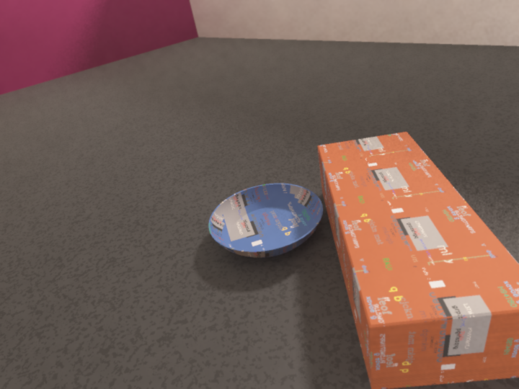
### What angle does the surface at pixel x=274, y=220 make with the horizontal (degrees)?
0 deg

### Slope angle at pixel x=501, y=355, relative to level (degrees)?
90 deg

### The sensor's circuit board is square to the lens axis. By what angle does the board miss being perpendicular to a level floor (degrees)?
31 deg

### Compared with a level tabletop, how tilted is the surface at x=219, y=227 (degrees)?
51 deg

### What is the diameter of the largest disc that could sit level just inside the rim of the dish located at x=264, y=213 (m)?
0.086 metres

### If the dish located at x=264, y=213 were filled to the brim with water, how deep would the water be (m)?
0.016 metres

